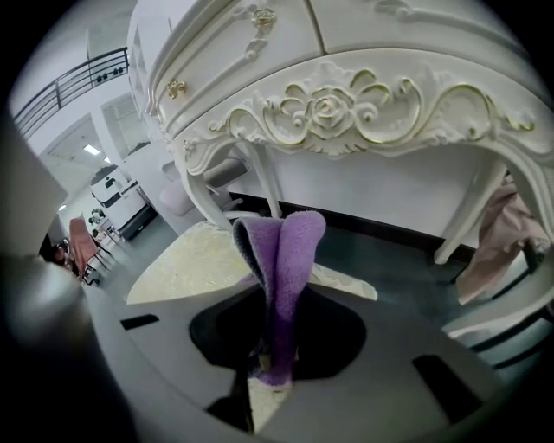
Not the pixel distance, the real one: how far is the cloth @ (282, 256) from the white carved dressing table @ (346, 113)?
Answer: 11.3 centimeters.
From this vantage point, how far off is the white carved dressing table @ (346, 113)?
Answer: 7.5 centimeters.
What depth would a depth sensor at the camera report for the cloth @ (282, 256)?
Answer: 8.3 centimeters.
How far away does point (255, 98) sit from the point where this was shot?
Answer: 10.5 centimeters.
